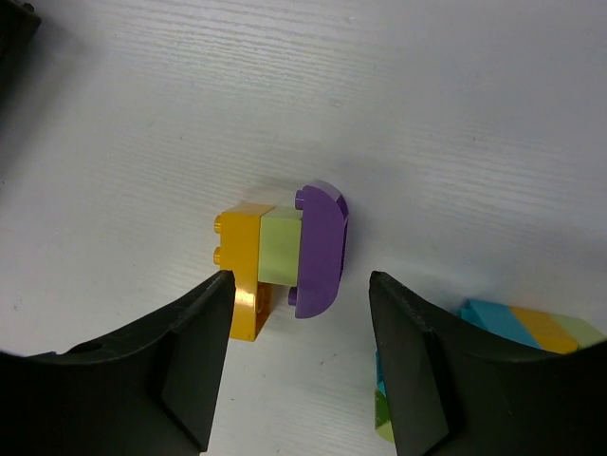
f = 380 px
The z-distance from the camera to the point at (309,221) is 16.7 centimeters.
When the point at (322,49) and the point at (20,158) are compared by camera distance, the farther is the point at (20,158).
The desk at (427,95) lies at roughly 17.7 centimeters from the camera.
